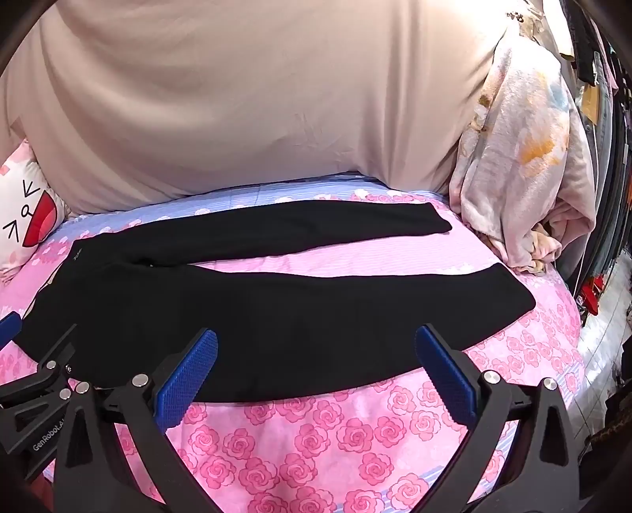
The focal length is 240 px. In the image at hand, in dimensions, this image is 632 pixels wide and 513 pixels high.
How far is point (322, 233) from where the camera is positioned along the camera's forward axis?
0.419 m

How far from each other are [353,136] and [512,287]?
44.5cm

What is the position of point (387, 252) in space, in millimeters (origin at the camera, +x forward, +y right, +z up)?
(398, 122, 8)

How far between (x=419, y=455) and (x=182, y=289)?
1.104 feet

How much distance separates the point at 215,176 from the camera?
50.7 cm

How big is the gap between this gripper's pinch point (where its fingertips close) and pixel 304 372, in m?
0.119

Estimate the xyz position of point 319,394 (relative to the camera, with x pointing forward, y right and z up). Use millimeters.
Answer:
(206, 5, -129)

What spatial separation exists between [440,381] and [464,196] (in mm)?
549

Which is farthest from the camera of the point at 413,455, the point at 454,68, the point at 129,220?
the point at 129,220

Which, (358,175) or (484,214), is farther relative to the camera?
(358,175)

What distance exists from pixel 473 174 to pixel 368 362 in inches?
19.47

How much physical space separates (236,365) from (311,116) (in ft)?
1.505

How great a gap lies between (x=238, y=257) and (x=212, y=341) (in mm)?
282

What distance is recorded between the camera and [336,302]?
29.5 centimetres

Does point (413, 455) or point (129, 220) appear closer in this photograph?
point (413, 455)

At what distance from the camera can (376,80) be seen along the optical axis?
0.411 meters

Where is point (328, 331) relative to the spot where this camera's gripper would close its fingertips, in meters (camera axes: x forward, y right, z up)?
(0.132, 0.014, -0.045)

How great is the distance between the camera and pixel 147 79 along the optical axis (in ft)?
0.969

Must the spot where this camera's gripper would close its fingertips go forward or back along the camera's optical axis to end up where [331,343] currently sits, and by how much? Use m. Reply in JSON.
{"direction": "forward", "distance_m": 0.120}

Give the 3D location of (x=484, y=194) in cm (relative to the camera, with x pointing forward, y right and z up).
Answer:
(45.2, 39.0, 14.5)

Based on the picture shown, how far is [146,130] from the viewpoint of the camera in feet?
1.207

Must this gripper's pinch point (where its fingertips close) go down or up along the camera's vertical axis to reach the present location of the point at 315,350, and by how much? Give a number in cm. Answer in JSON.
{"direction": "down", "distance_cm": 6.0}

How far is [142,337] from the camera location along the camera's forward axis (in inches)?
9.20

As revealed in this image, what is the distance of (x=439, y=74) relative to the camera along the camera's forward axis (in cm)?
38.7

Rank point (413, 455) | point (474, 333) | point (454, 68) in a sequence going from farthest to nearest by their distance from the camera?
point (454, 68) > point (474, 333) > point (413, 455)

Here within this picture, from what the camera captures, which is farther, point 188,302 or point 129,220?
point 129,220

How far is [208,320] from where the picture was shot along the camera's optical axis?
0.872 ft
